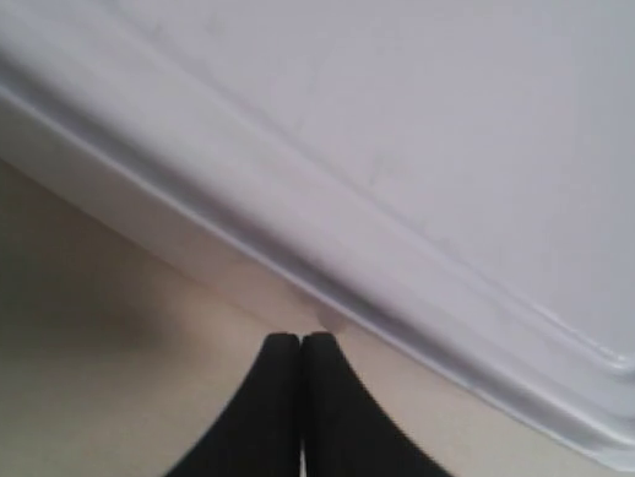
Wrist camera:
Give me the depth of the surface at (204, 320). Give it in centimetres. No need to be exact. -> 14 cm
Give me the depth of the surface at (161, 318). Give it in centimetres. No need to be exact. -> 14 cm
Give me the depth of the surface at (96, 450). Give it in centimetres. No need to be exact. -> 12 cm
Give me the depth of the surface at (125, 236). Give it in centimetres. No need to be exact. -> 13 cm
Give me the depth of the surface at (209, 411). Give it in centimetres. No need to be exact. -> 14 cm
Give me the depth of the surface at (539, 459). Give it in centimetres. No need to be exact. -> 18 cm
